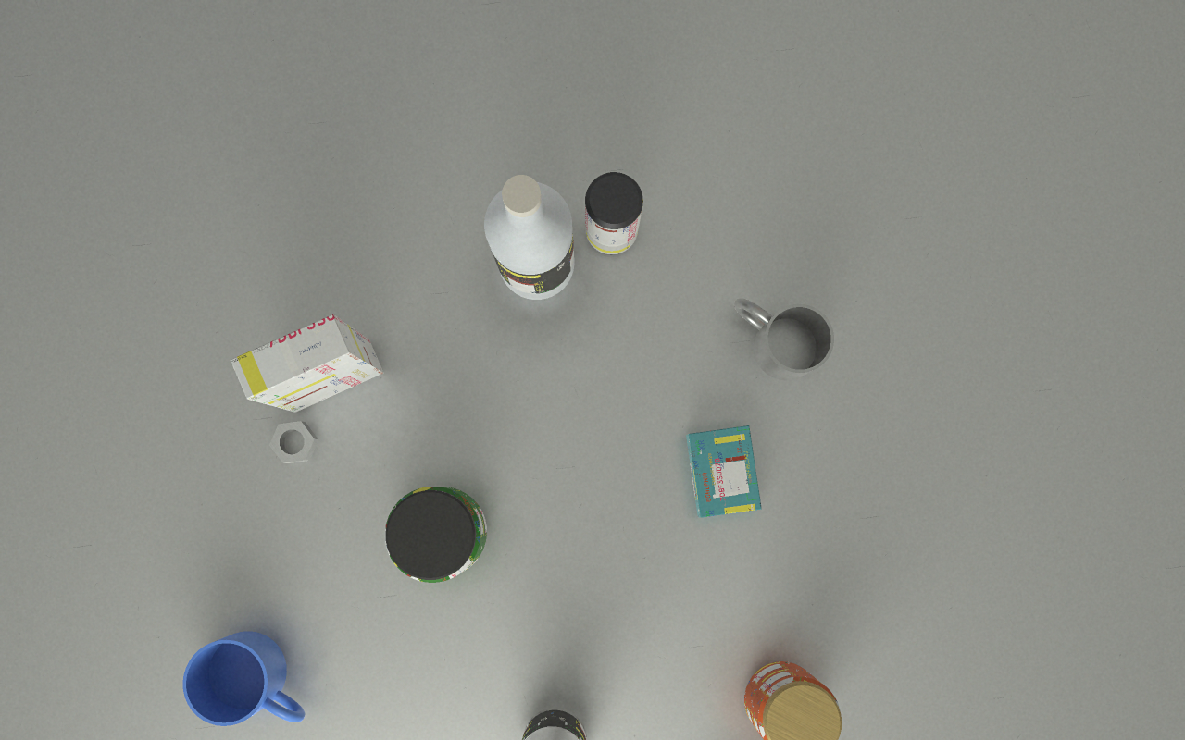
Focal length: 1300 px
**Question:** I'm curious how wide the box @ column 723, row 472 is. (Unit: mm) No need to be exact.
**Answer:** approx. 62 millimetres

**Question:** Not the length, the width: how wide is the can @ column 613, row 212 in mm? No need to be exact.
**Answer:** approx. 50 millimetres

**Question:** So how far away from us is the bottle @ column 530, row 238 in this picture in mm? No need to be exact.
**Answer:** approx. 1076 millimetres

